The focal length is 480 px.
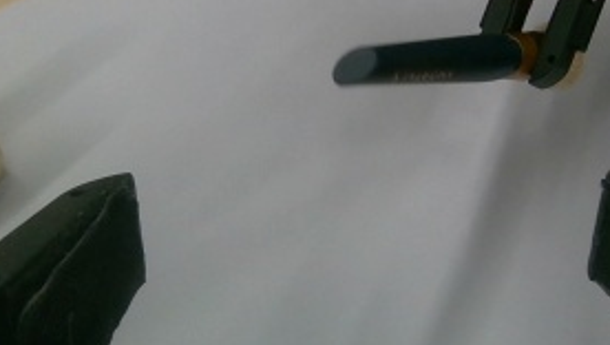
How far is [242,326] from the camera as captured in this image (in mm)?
209

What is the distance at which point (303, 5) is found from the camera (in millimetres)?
391

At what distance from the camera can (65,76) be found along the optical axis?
331mm

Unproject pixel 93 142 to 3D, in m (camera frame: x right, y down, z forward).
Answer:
(-0.126, -0.018, 0.287)

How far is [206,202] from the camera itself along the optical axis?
0.836 ft

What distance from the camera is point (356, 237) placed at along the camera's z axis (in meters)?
0.238

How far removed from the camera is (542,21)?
1.201ft

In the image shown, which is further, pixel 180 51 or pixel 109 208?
pixel 180 51

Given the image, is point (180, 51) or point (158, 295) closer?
point (158, 295)

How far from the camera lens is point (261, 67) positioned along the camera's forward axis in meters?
0.334

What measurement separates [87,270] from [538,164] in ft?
0.844

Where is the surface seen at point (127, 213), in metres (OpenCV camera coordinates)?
(-0.031, 0.007, 0.085)

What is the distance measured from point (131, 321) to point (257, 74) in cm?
18.3

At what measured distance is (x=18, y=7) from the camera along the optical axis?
39.4 cm

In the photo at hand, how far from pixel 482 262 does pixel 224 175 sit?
14.2 centimetres

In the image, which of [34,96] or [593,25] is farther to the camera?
[34,96]

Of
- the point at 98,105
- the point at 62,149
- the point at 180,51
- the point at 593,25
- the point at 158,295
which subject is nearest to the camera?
the point at 593,25

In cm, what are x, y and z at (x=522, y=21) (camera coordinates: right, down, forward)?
(9.2, -6.4, 19.9)

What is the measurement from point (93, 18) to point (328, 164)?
0.796 ft

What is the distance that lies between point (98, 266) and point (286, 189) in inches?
7.30

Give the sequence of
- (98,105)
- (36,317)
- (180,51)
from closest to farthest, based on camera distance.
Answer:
(36,317), (98,105), (180,51)

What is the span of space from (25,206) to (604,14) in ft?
1.414

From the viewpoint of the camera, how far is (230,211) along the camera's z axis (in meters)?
0.251
